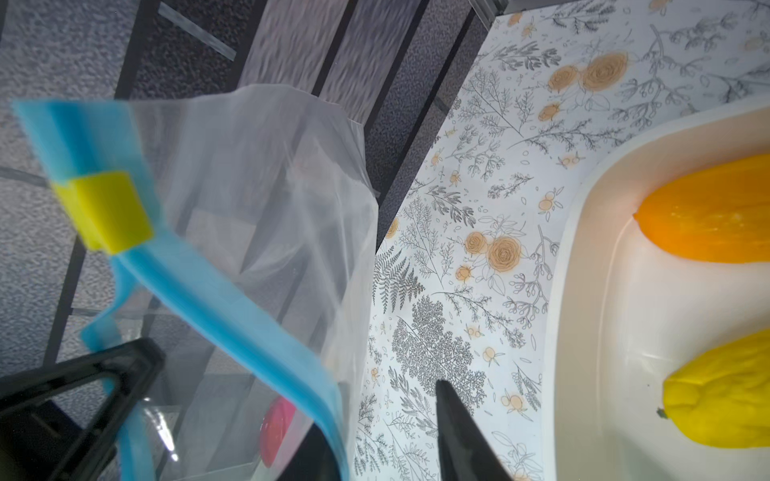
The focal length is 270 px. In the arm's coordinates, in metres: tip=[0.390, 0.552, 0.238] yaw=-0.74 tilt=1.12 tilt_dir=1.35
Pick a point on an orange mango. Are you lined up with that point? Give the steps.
Orange mango: at (704, 217)
Spot straight below the gripper: (538, 388)
Error right in the image: about 0.110 m
Error up in the image: about 0.092 m
Image right, in the arm's axes = (cos(yaw), sin(yaw)) = (cos(-0.74), sin(-0.74)) = (0.738, -0.674)
Image up, in the arm's axes = (-sin(yaw), cos(yaw)) = (0.674, 0.738)
Move = error right * image right + error up * image up = 0.110 * (0.738, -0.674) + 0.092 * (0.674, 0.738) = (0.143, -0.006) m
Target = tip + move = (0.390, 0.552) + (0.143, -0.006) = (0.533, 0.546) m
Distance to move = sqrt(0.143^2 + (-0.006)^2) = 0.143 m
Lined up (within 0.02 m)? 0.143 >= 0.02, so no
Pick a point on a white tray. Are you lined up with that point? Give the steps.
White tray: at (643, 308)
Spot straight below the gripper: (538, 388)
Error right in the image: about 0.065 m
Error up in the image: about 0.055 m
Image right, in the arm's axes = (cos(yaw), sin(yaw)) = (cos(-0.74), sin(-0.74)) = (0.738, -0.674)
Image up, in the arm's axes = (-sin(yaw), cos(yaw)) = (0.674, 0.738)
Move = error right * image right + error up * image up = 0.065 * (0.738, -0.674) + 0.055 * (0.674, 0.738) = (0.085, -0.003) m
Target = tip + move = (0.390, 0.552) + (0.085, -0.003) = (0.475, 0.549) m
Distance to move = sqrt(0.085^2 + (-0.003)^2) = 0.085 m
Lined up (within 0.02 m)? 0.085 >= 0.02, so no
